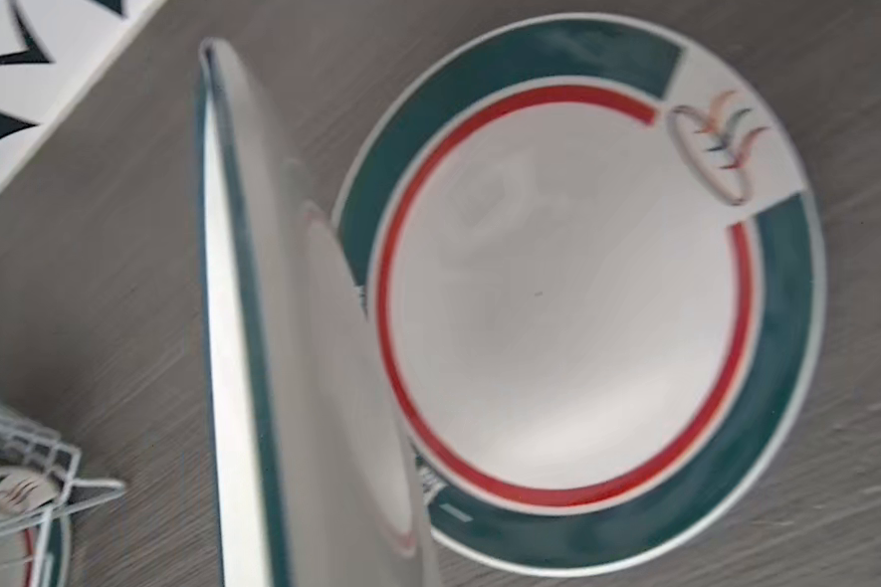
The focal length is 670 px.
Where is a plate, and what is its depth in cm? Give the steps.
Position in the image: (580, 234)
Edges: (514, 25), (680, 543)
Apparent span = sqrt((680 - 514)**2 + (543 - 25)**2) = 544 px
True span ~ 20.3 cm
Depth = focal length * true span / apparent span = 670 * 20.3 / 544 = 25.0 cm
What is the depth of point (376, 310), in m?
0.314
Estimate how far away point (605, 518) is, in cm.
25.3
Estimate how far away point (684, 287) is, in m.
0.249
